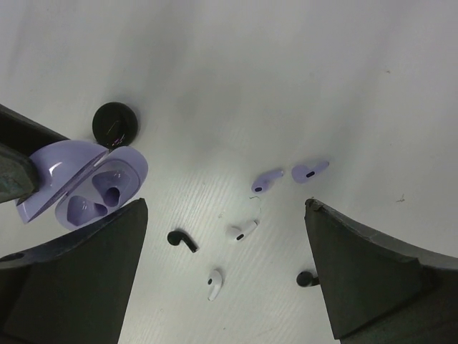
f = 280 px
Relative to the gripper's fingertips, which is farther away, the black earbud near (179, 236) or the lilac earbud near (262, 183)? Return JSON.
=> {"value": "black earbud"}
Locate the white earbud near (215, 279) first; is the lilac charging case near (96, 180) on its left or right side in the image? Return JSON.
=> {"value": "left"}
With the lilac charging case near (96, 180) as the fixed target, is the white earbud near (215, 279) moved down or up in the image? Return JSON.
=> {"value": "up"}
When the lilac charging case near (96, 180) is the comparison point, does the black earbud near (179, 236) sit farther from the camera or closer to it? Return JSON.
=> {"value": "farther"}
